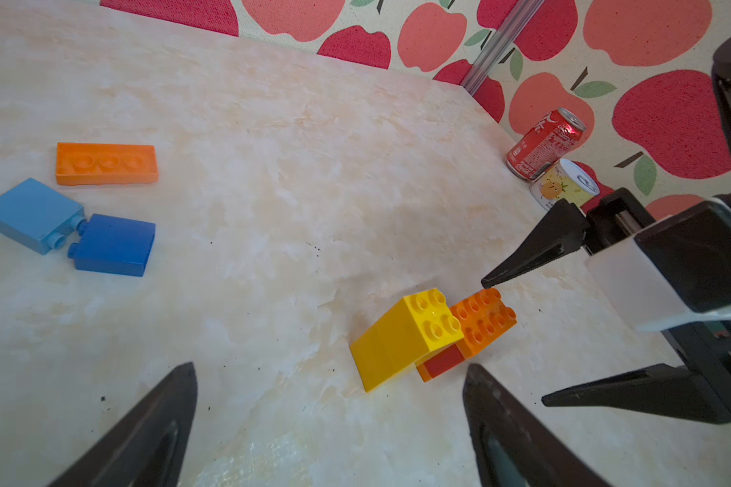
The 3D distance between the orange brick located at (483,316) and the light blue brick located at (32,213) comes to 313 mm.
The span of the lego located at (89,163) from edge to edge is 32 mm.
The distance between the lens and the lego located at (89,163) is 238 mm.
